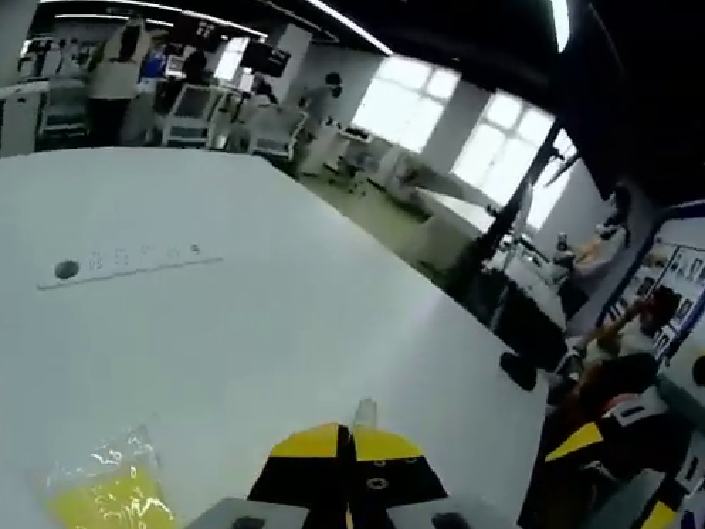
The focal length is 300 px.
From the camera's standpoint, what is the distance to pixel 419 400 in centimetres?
36.2

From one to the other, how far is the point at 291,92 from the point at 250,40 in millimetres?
3672

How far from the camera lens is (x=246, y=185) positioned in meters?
0.752

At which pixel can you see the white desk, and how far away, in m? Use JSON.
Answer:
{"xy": [241, 328], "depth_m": 0.343}

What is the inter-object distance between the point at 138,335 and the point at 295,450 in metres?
0.279

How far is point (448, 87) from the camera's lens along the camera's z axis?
4.291 meters

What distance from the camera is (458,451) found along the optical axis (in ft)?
1.007

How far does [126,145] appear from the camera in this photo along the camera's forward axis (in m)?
2.003

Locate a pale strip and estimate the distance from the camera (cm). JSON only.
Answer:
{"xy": [131, 263], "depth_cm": 33.6}

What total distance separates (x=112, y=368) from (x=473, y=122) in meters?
5.159

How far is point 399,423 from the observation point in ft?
1.040

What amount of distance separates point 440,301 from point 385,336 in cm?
24.6

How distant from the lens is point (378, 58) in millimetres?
4831

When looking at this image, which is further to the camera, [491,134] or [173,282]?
[491,134]

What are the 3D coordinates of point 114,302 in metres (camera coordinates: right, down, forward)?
(-0.283, 0.040, 0.272)

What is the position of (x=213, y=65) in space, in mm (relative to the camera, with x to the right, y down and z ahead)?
(-2877, -4268, 4830)

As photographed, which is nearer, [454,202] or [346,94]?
[454,202]

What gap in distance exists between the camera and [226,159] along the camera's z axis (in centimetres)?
88.8

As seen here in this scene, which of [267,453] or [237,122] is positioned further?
[237,122]
